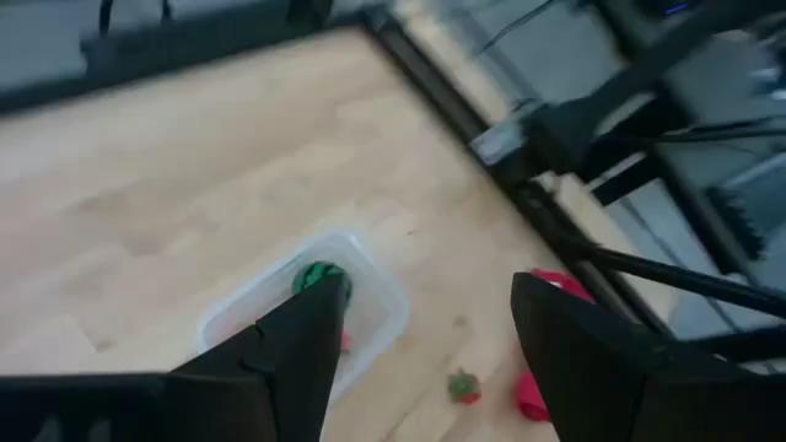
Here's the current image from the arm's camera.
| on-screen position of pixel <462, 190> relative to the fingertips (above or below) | Above. |
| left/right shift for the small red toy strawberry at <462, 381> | 0.065 meters to the right. |
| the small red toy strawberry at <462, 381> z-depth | 0.455 meters. |
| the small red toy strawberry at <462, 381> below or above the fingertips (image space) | Below. |
